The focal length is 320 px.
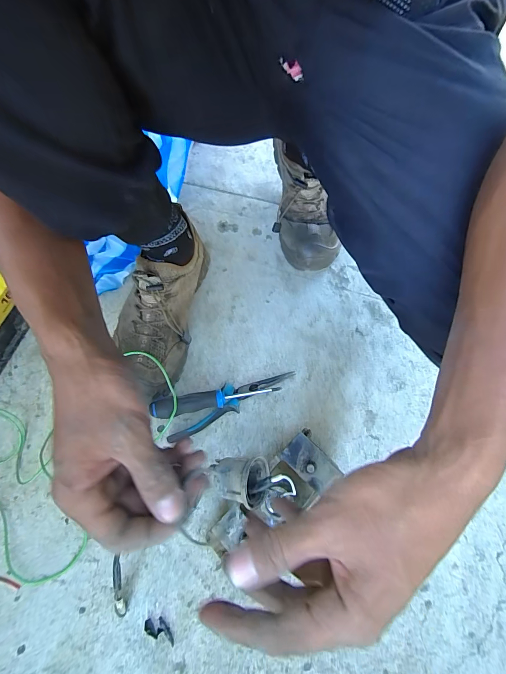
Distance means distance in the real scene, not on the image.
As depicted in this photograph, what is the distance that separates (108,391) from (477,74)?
380mm

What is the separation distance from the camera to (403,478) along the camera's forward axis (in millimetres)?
177

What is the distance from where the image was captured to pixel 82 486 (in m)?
0.202

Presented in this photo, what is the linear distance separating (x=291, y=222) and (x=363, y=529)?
479 mm

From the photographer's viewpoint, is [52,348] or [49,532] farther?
[49,532]

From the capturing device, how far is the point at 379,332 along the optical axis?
0.513 meters

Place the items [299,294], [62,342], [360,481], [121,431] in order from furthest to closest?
[299,294], [62,342], [121,431], [360,481]

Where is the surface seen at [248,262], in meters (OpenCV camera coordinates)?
(-0.008, -0.129, 0.548)

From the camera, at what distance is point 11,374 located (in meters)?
0.477

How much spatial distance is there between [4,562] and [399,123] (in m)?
0.611

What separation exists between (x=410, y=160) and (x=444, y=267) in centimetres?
9.2

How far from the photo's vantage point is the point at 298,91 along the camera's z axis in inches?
11.14

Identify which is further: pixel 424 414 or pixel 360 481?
pixel 424 414

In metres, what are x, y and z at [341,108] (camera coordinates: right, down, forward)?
(0.075, -0.193, 0.268)

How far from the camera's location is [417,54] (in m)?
0.250

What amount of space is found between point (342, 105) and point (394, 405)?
376mm

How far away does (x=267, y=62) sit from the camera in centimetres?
27.0

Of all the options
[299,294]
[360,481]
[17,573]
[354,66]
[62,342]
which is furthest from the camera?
[299,294]

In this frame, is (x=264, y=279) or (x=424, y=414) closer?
(x=424, y=414)

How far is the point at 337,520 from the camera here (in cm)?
17.2

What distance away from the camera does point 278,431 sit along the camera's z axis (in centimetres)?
44.3

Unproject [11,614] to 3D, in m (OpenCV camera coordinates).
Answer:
(-0.268, 0.310, 0.353)

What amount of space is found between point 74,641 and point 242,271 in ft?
1.706
